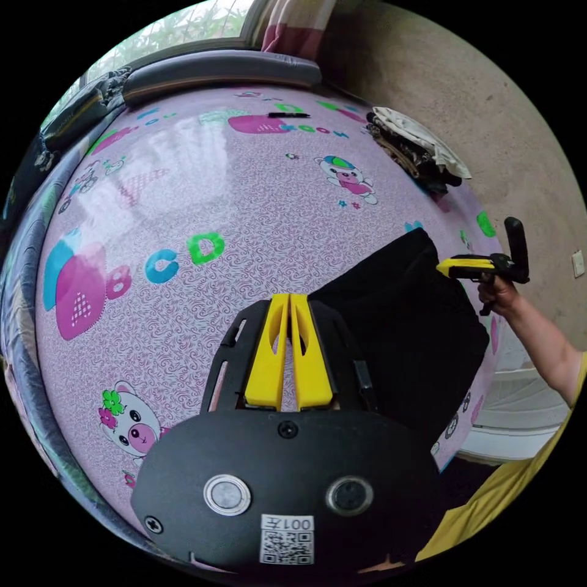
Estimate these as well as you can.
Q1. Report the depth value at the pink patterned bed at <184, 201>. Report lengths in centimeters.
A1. About 18.6 cm.

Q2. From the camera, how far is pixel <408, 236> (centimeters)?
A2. Estimated at 27.1 cm.

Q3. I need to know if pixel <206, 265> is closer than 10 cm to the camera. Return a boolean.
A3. false

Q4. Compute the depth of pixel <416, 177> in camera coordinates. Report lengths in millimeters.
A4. I'd say 373 mm.

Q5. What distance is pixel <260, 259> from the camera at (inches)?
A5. That's 7.7 in.

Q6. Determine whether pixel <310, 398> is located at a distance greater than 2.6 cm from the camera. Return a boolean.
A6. true

